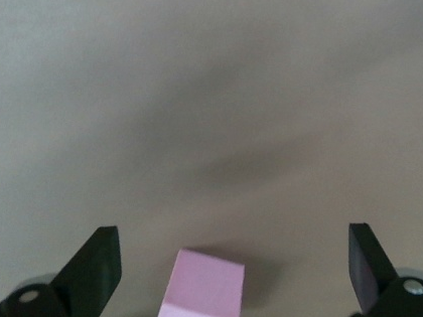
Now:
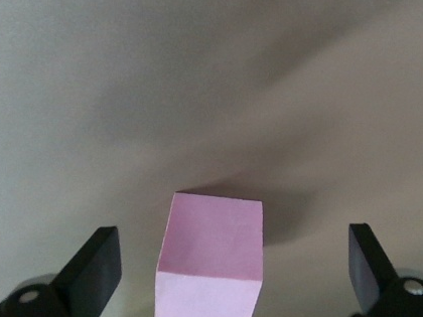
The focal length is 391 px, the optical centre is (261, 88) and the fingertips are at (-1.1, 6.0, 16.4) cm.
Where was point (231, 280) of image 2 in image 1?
out of view
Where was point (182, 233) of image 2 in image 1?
[183, 279]
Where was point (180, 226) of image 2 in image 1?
[183, 273]
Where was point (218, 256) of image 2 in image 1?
[208, 300]
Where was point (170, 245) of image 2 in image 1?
[174, 286]
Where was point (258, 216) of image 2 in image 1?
[240, 275]
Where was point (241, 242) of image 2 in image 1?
[225, 292]
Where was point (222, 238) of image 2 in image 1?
[212, 287]
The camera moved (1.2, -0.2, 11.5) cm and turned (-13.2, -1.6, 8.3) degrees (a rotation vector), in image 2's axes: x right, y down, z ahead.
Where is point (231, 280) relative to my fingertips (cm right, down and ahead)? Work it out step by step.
In image 1: out of view, so can't triangulate
Estimated depth: about 23.1 cm
Right of the camera: about -1.8 cm
Down from the camera: about 11.5 cm
From the fingertips = (right, down, depth) - fingertips = (-1.8, 11.5, 23.1) - (-1.1, 6.0, 16.4) = (-0.7, 5.5, 6.7) cm
Between the fingers? no
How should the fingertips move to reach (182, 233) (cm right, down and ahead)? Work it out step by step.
In image 1: (183, 279)
Lens distortion: small
Corrected for the turn = (183, 279) rotated by (13.2, 1.6, -8.3) degrees = (220, 184)
Disparity in y = 184 - 233 = -49 px
Pixels from centre = 184 - 88 = 96 px
Depth = (focal length * move down - pixels from centre * move ahead) / disparity = (391 * (-0.2) - 96 * 11.5) / (-49) = (-78.2 - 1104) / (-49) = -1182.2 / (-49) = 24.1 cm
Right of the camera: about -4.9 cm
Down from the camera: about 9.1 cm
From the fingertips = (right, down, depth) - fingertips = (-4.9, 9.1, 24.1) - (-1.1, 6.0, 16.4) = (-3.8, 3.1, 7.7) cm
Between the fingers? no
